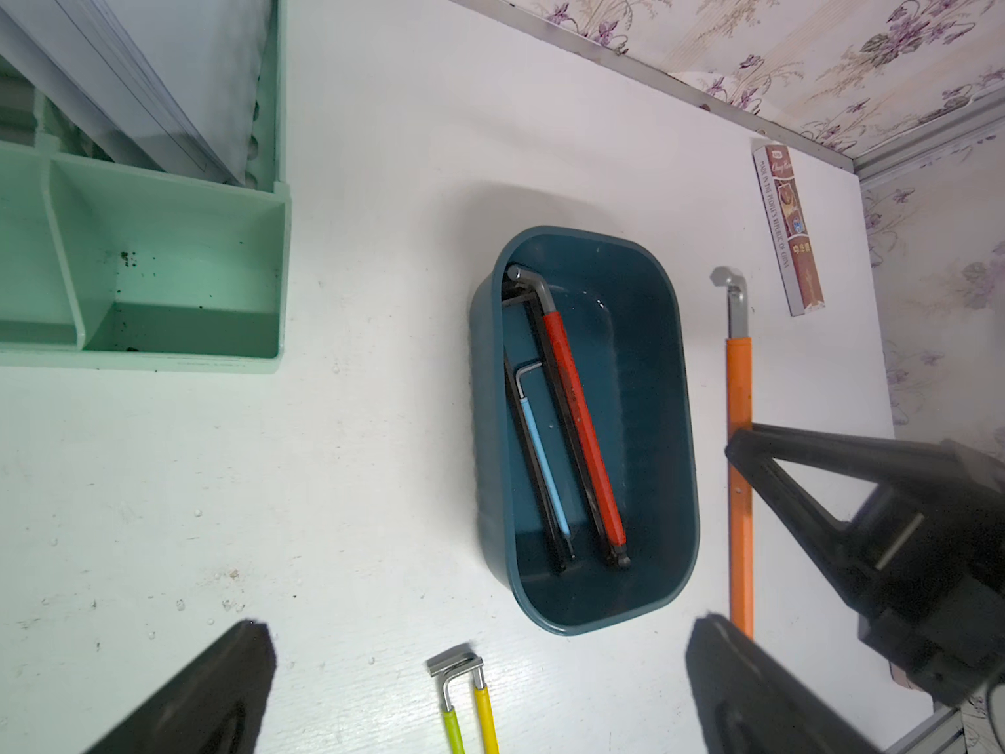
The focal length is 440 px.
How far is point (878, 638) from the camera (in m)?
0.181
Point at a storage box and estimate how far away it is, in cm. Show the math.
Position in the image: (794, 252)
Edge pixels: (768, 145), (808, 311)
Size in the image = sqrt((808 - 768)^2 + (311 - 145)^2) = 171 px
True size: about 19.3 cm
Depth = focal length * true size / size in the image = 440 * 19.3 / 171 = 49.7 cm
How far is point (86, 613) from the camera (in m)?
0.223
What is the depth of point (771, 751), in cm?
7.2
